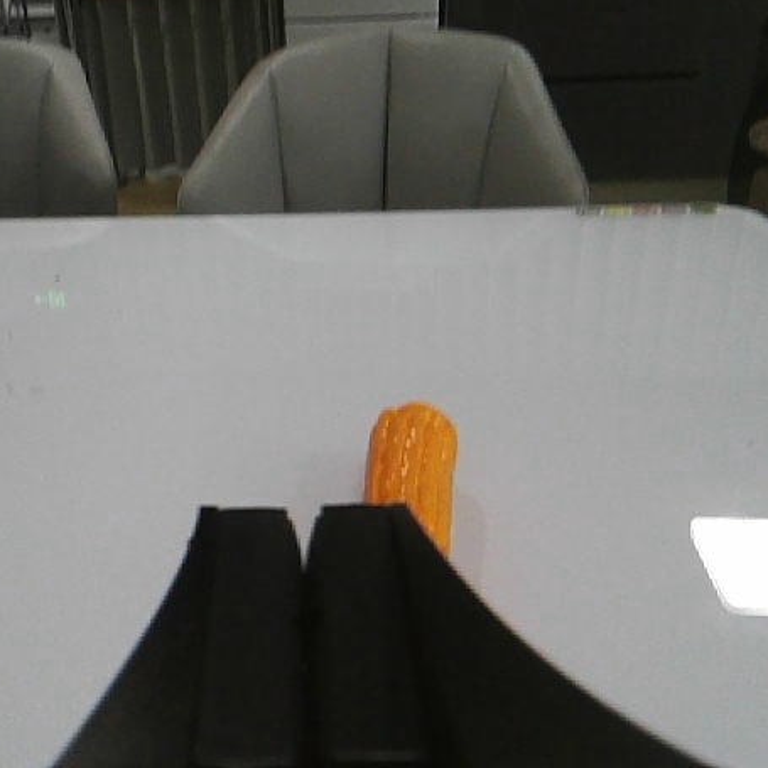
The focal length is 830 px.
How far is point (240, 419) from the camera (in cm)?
52.0
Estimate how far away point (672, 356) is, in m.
0.568
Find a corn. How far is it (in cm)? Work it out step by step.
Location: (416, 438)
Edge pixels: (367, 473), (452, 479)
Size in pixels = √((452 - 367)² + (479 - 473)²) = 85 px
True size ≈ 4.0 cm
Distance from the camera = focal length × true size / size in pixels = 830 × 4.0 / 85 = 39.1 cm
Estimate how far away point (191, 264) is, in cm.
78.6
